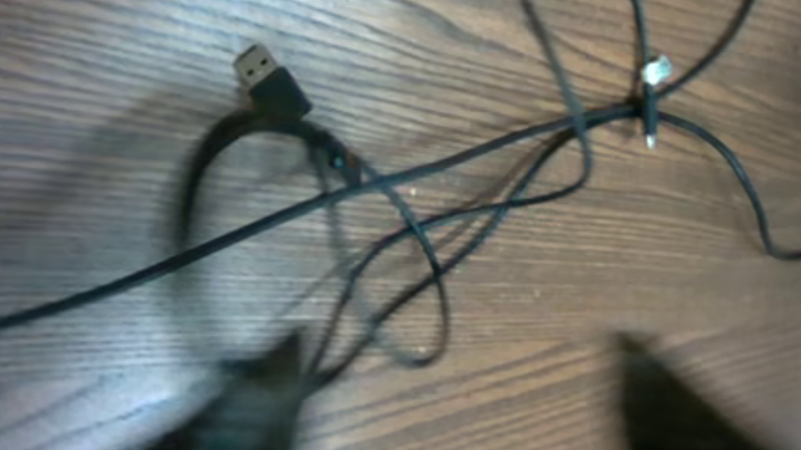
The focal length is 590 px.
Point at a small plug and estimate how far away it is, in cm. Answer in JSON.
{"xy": [282, 103], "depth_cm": 22.1}
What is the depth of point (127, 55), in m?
0.193
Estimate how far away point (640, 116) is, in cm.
32.1
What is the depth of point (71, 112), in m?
0.189
